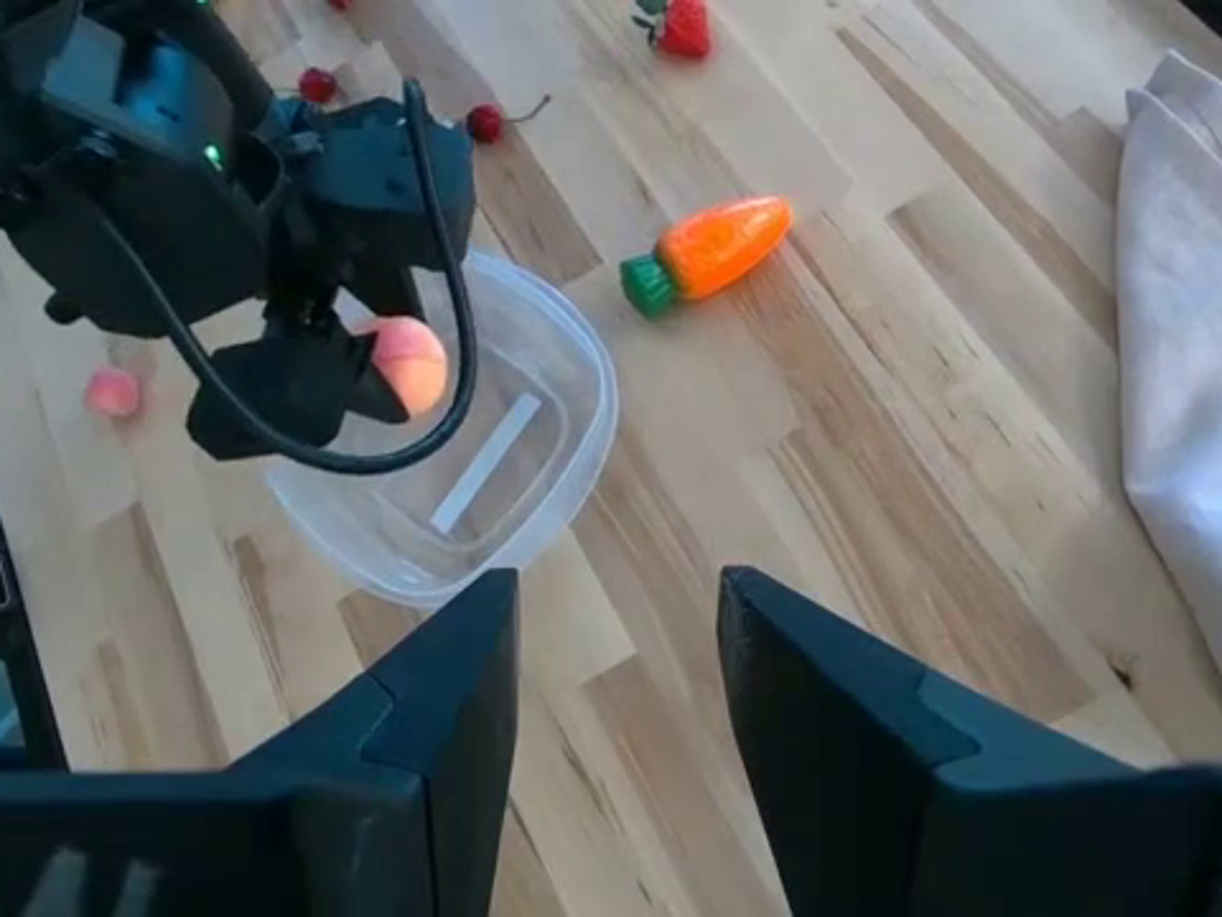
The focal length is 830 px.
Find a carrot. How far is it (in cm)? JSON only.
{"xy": [719, 243], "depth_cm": 41.9}
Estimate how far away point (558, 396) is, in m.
0.450
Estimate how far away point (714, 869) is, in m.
0.373
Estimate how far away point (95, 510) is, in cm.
49.8
